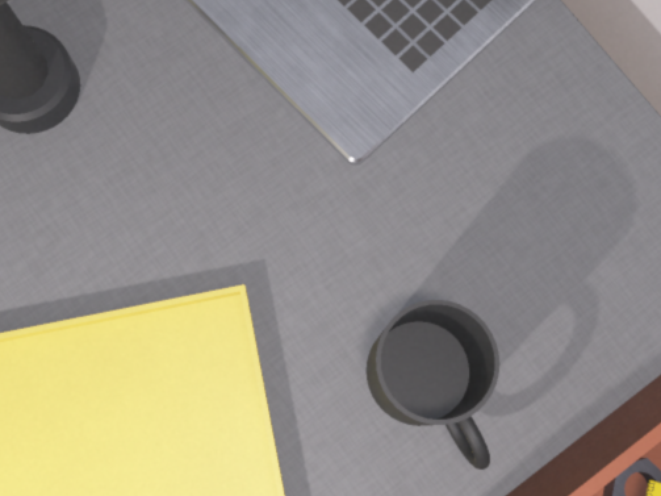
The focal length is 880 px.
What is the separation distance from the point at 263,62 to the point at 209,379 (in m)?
0.24

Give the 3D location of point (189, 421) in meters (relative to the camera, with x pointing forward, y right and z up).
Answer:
(0.630, -0.100, -0.123)

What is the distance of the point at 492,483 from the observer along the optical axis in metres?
0.63

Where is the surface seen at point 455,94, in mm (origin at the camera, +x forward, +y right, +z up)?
(690, 98, 120)

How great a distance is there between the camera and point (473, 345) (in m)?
0.61

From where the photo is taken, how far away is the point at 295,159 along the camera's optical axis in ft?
2.21

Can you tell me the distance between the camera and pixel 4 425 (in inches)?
24.66

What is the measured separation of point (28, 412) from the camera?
0.63 metres

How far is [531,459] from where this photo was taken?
2.081ft

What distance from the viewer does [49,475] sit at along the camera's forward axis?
2.035 ft

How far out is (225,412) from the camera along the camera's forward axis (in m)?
0.63

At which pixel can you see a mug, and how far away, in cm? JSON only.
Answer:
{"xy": [436, 371], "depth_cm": 64.1}
